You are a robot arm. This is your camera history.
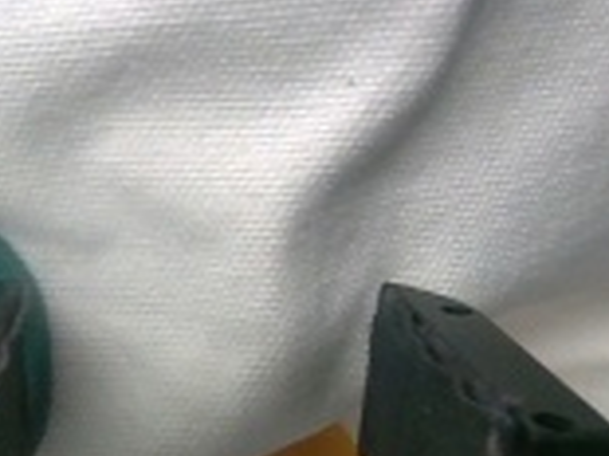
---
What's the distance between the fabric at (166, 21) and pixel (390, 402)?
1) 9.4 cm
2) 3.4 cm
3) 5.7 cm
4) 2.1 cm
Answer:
3
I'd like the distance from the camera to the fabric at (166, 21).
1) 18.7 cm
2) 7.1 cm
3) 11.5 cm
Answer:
3
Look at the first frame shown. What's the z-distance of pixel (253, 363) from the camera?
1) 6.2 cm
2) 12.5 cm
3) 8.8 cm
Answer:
2
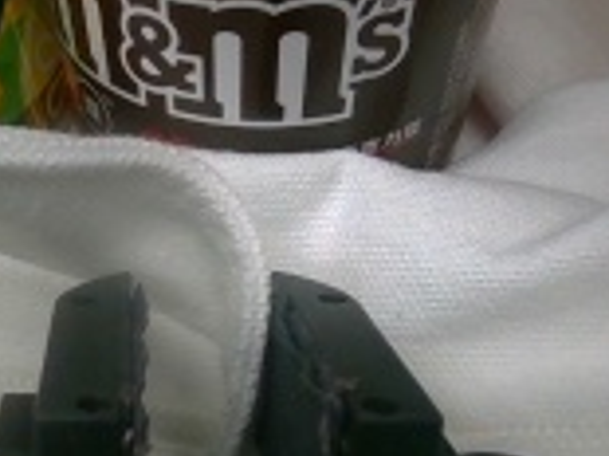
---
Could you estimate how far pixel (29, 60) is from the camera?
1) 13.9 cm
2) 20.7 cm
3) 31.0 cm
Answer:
1
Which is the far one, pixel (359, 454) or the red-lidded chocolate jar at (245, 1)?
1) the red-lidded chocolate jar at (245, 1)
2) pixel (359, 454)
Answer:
1
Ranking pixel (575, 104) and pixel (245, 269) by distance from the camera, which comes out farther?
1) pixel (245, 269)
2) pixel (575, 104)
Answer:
2
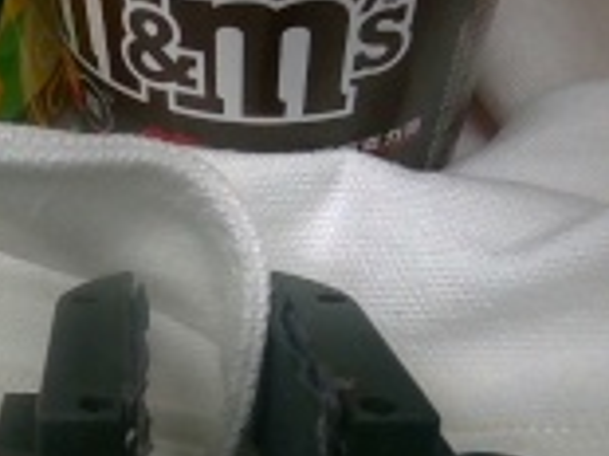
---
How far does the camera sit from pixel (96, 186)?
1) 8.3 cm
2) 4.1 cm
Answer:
1
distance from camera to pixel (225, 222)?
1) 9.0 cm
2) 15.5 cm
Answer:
1
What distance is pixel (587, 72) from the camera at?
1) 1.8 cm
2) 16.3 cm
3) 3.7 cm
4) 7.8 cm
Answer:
2
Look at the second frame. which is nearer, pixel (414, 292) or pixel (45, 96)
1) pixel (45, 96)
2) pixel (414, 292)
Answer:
2
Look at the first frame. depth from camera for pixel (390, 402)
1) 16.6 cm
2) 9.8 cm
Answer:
2
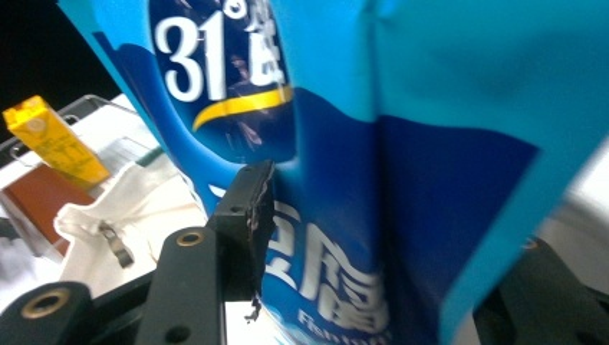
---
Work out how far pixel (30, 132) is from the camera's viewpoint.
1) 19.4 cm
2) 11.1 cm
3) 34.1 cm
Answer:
3
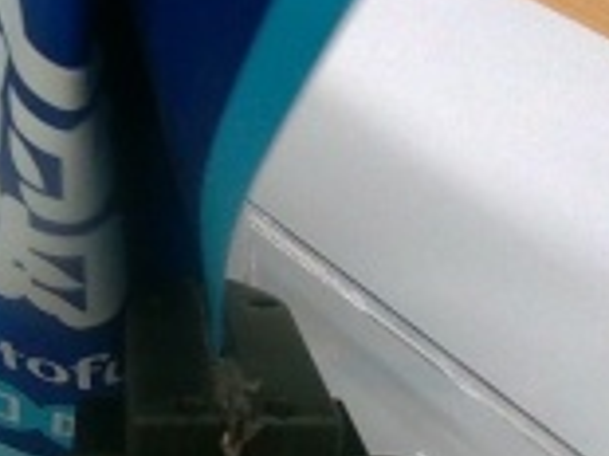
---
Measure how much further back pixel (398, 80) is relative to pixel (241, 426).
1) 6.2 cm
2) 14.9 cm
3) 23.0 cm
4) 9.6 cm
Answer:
3
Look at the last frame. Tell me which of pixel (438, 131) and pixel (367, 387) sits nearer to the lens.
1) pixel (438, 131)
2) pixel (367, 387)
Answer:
2
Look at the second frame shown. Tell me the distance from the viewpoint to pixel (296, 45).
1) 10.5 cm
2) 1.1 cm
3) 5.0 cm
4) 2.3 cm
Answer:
1
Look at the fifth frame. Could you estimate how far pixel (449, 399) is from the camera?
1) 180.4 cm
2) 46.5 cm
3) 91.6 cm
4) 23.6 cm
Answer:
4
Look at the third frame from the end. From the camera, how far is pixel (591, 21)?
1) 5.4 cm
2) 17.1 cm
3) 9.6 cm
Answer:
2
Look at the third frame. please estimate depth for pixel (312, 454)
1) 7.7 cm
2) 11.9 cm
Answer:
1
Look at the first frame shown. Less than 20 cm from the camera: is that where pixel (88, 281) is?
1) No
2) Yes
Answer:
2
